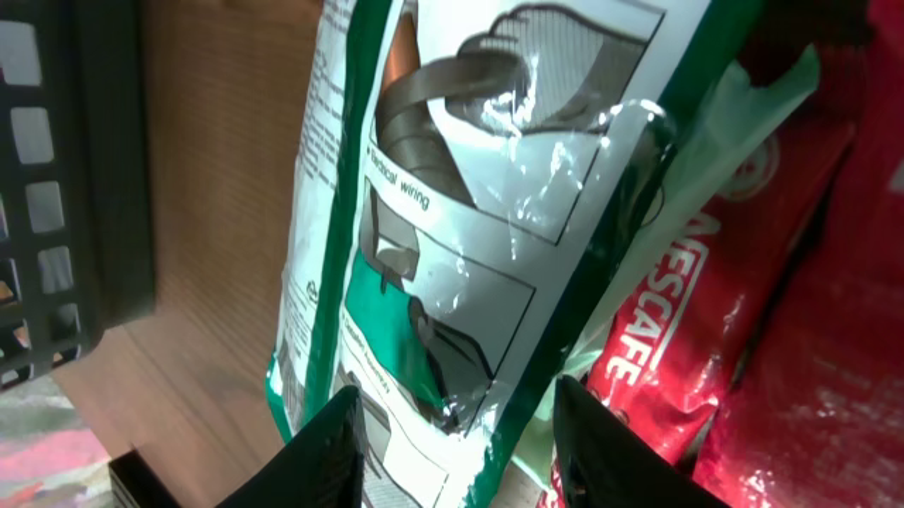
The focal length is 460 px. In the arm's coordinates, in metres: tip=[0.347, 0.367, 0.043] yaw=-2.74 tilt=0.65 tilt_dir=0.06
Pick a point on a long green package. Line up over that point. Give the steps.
Long green package: pixel (500, 113)
Spot straight below the gripper: (448, 419)
Gap right in the picture ≈ 0.011 m
Gap up in the picture ≈ 0.060 m
Picture right, in the arm's axes = (cos(yaw), sin(yaw)) = (cos(-2.74), sin(-2.74)) = (-0.920, -0.391)
Picture up, in the arm's axes = (-sin(yaw), cos(yaw)) = (0.391, -0.920)
Move = gap right * picture right + gap up * picture up = 0.011 * (-0.920, -0.391) + 0.060 * (0.391, -0.920) = (0.013, -0.060) m
New position = tip + move = (0.347, 0.367) + (0.013, -0.060) = (0.360, 0.307) m
Length of the move = sqrt(0.013^2 + (-0.060)^2) = 0.061 m
Already lined up (within 0.02 m)? 0.061 >= 0.02, so no
